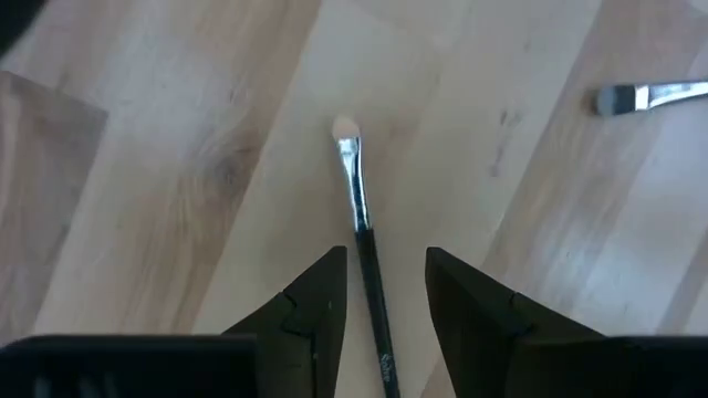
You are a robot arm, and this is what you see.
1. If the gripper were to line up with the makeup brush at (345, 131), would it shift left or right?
left
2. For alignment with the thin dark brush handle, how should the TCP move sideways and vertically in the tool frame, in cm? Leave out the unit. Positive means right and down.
(-0.7, -0.3)
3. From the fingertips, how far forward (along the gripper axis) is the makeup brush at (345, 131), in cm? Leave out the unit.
2.1
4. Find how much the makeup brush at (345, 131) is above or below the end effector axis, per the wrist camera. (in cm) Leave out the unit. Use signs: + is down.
-3.7
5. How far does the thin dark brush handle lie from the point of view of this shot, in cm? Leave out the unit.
12.2
